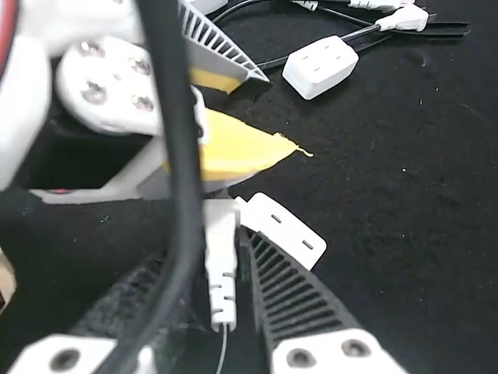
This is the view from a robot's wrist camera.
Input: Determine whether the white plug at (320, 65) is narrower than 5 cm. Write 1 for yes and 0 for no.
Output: 1
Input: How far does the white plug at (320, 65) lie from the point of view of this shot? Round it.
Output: Approximately 23 cm.
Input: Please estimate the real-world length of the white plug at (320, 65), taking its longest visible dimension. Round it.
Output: Approximately 5 cm.
